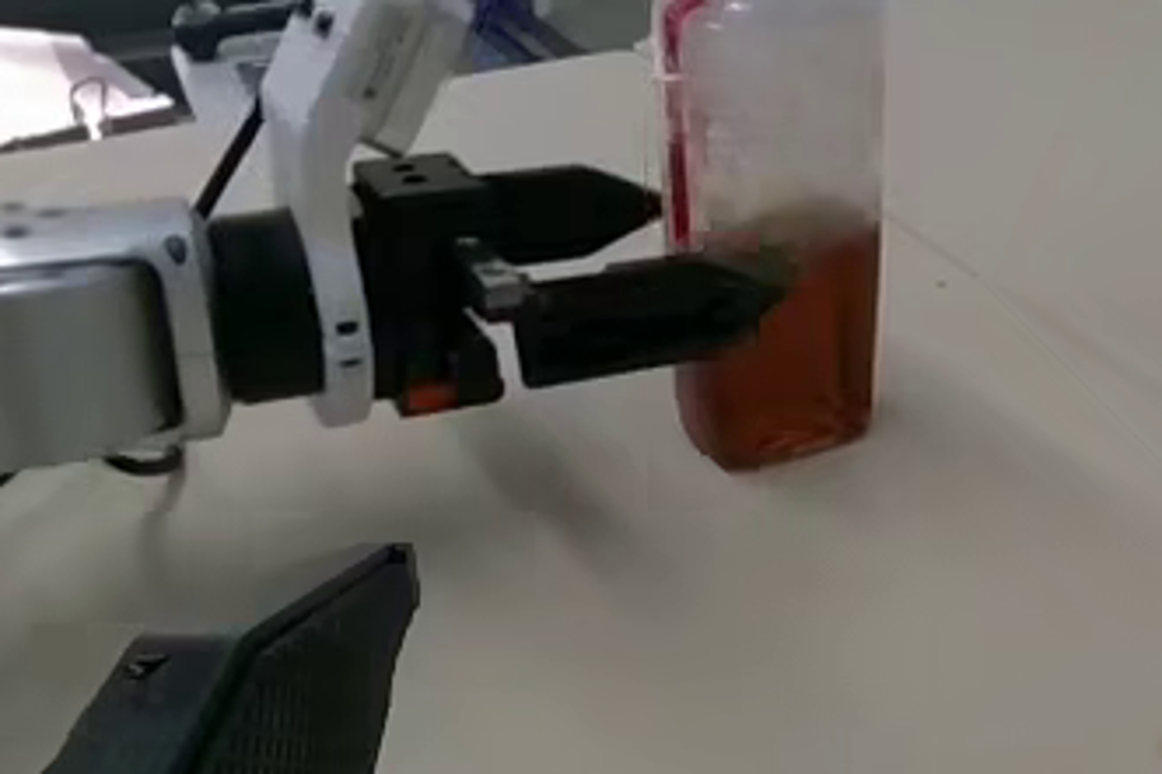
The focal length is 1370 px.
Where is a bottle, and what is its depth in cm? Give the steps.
Pixel: (771, 43)
Endpoints: (666, 173), (880, 173)
Apparent size = 880 - 666 = 214 px
Real size ≈ 5.7 cm
Distance from the camera = focal length · real size / apparent size = 1370 · 5.7 / 214 = 36.5 cm
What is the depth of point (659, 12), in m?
0.345
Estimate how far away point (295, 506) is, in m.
0.392
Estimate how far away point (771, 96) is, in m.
0.338
